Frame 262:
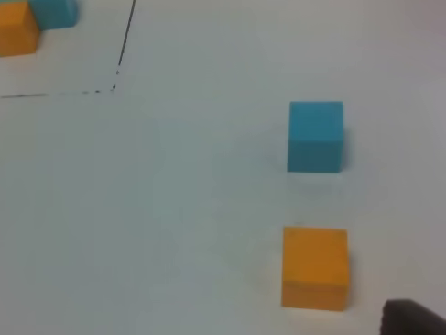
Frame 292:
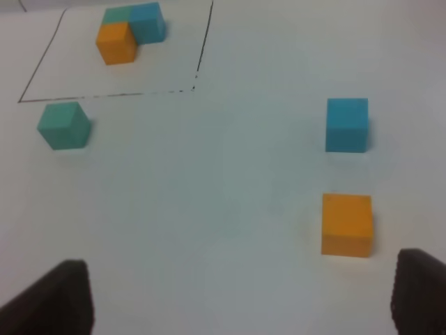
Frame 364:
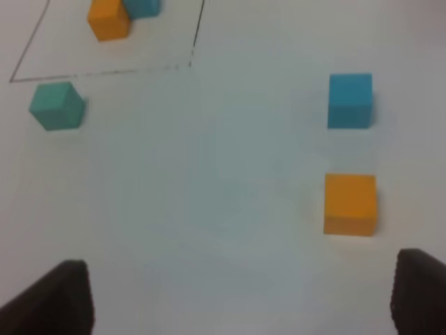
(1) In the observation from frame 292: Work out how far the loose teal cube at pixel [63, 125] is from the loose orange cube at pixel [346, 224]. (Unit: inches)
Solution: 12.6
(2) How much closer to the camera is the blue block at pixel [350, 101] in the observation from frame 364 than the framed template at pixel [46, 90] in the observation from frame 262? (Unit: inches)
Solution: 6.0
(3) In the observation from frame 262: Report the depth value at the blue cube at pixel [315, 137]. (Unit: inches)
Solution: 16.3
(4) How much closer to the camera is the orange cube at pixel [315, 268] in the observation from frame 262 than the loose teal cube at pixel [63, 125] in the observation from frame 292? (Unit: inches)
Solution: 4.8
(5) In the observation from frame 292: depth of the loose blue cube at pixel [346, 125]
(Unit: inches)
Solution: 16.4
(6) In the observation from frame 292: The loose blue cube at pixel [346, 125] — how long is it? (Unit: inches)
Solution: 2.1
